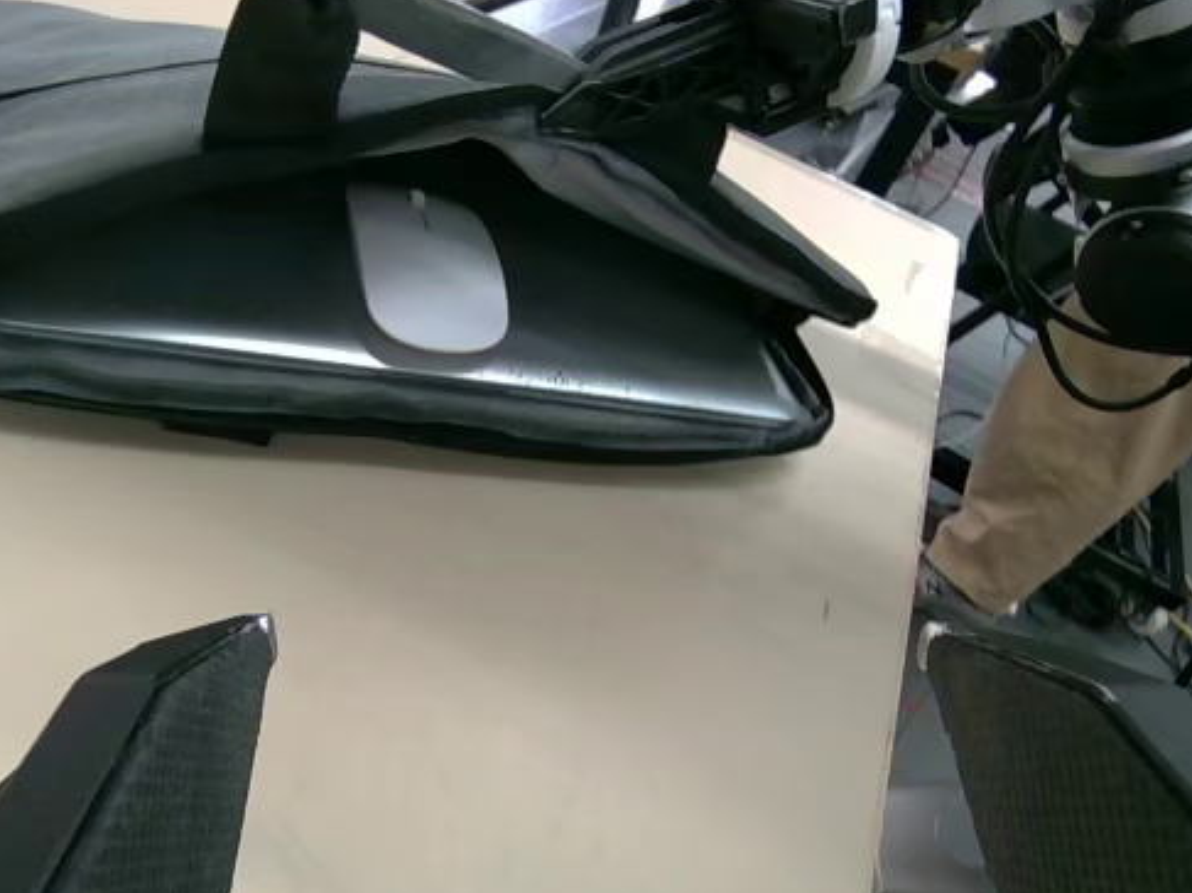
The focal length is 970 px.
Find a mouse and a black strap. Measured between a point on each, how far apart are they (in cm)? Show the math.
Mouse: pixel (435, 290), depth ≈ 34.8 cm
Black strap: pixel (288, 52), depth ≈ 27.4 cm
Gap in the image plane ≈ 6.1 cm
Depth gap = 34.8 − 27.4 = 7.4 cm
Total distance = √(gap in the image plane² + depth gap²) = √(6.1² + 7.4²) = 9.6 cm
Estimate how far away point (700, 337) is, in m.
0.39
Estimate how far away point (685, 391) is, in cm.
36.5
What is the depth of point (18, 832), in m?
0.06
